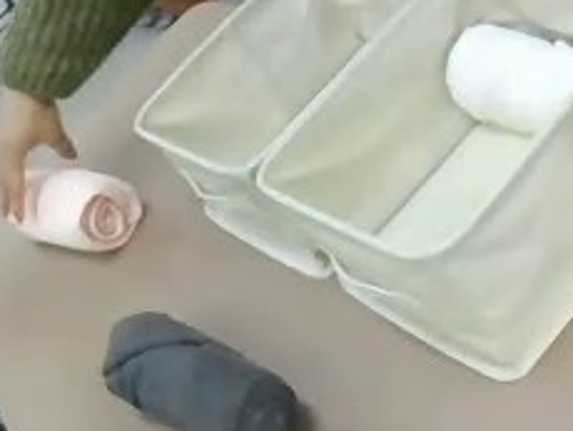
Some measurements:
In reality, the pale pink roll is 3.4 inches wide.
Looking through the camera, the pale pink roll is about 37.9 inches away.
